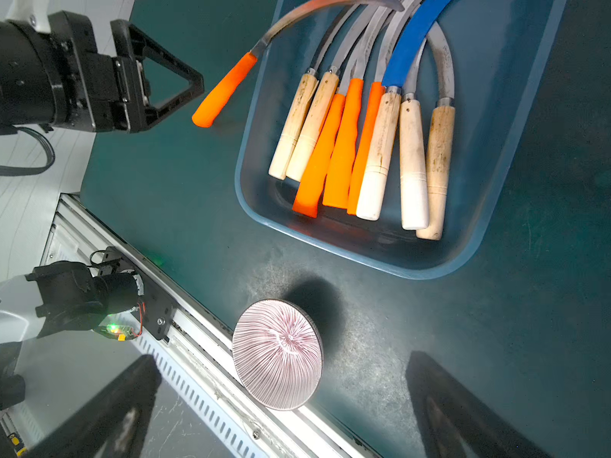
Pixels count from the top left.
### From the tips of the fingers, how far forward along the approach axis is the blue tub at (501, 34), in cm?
25.3 centimeters

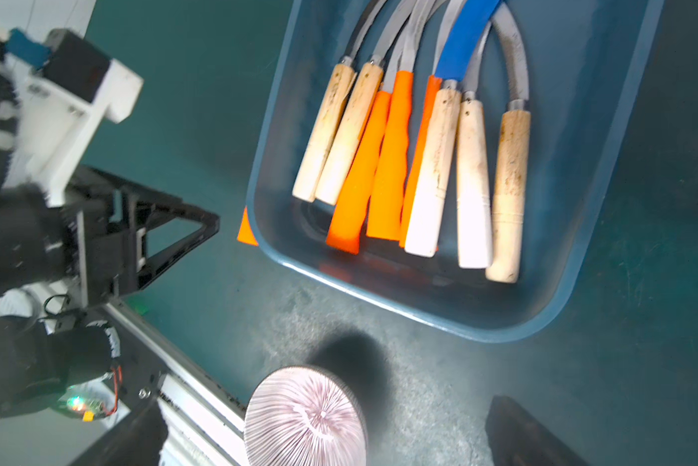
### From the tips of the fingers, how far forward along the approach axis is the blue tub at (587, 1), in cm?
25.9 centimeters

